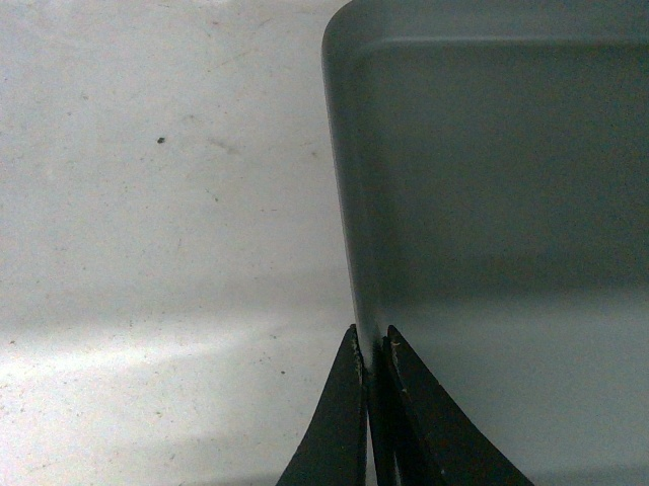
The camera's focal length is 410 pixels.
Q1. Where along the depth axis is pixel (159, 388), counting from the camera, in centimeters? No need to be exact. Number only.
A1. 11

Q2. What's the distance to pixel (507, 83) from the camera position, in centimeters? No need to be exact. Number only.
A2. 15

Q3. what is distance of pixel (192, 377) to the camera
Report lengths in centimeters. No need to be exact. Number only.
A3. 11

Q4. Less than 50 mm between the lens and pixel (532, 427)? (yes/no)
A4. No

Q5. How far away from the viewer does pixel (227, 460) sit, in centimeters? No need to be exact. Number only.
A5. 10

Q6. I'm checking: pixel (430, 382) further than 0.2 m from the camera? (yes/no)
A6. No

